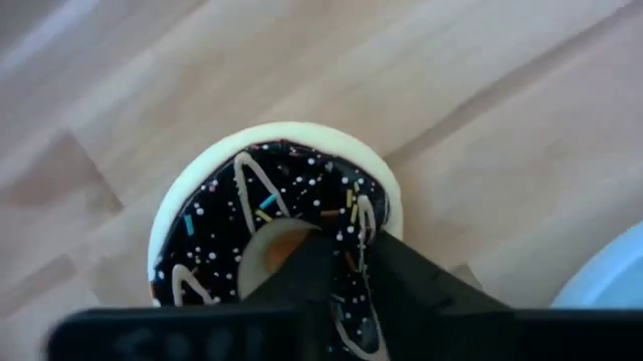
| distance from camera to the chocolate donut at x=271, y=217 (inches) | 3.8 |
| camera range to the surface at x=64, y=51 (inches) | 4.7 |
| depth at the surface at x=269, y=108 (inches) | 4.5 |
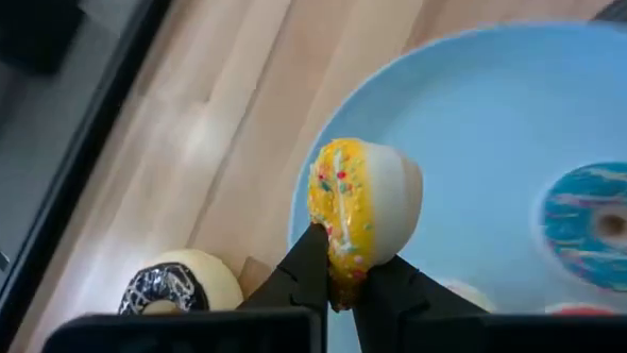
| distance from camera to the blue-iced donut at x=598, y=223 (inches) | 5.1 |
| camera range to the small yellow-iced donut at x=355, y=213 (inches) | 3.1 |
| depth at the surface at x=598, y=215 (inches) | 5.1 |
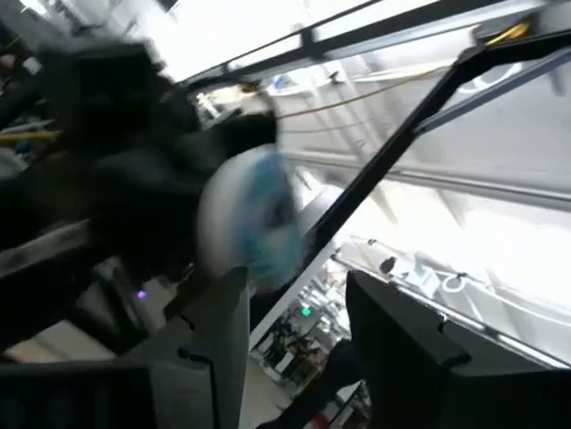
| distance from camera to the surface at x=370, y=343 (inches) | 3.6 |
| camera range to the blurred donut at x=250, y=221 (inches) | 4.7 |
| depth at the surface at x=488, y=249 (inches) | 130.3 |
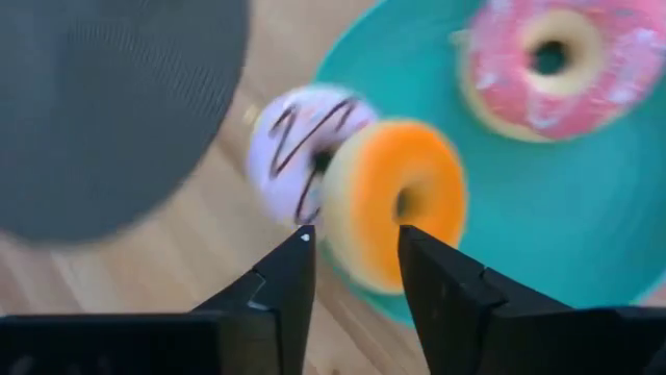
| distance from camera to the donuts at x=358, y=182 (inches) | 5.2 |
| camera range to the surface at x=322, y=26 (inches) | 8.9 |
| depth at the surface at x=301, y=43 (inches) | 9.1 |
